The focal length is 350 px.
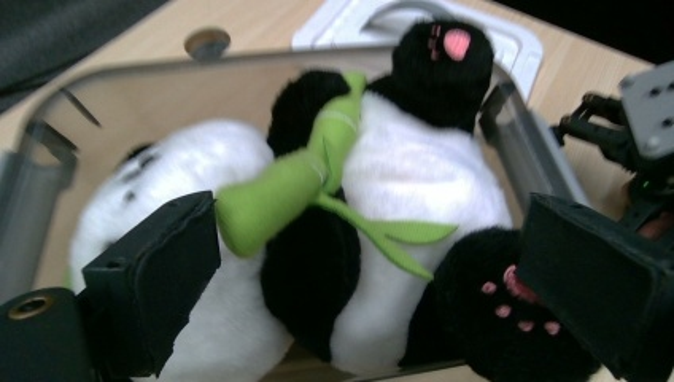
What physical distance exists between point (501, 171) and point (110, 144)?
8.51 inches

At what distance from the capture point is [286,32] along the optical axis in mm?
382

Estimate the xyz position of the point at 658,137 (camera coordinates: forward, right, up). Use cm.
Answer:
(17.9, 16.8, 2.8)

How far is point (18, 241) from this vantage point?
0.140 meters

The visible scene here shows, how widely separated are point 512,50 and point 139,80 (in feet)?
1.208

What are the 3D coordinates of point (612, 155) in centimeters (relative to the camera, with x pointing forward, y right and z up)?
(24.8, 20.0, 2.6)

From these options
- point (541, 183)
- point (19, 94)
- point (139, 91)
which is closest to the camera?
point (541, 183)

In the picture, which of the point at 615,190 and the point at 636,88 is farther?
the point at 615,190

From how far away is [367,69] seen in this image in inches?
7.47

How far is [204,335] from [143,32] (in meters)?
0.371

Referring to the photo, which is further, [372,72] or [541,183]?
[372,72]

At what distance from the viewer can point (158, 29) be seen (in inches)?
15.03

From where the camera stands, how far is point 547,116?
333 millimetres

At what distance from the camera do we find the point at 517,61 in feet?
1.203

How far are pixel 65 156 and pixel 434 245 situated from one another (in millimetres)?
180

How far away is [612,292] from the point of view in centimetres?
6.6

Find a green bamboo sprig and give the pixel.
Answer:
(278,194)

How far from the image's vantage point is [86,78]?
0.171 metres
